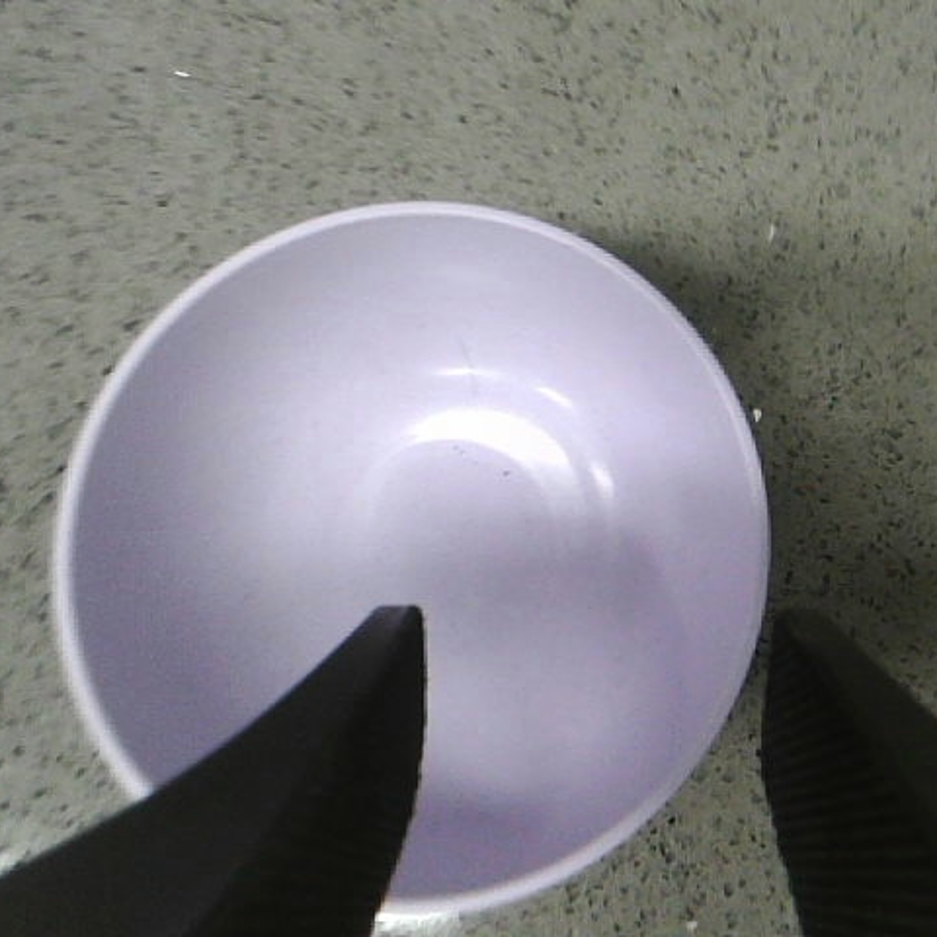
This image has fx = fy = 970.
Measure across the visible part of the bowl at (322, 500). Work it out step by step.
Actual size ~ 13.2 cm
Edge pixels: (97, 399), (738, 688)
Size in the image = sqrt((738 - 97)**2 + (688 - 399)**2) = 703 px
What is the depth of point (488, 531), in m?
0.234
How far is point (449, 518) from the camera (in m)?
0.234
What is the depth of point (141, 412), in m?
0.193
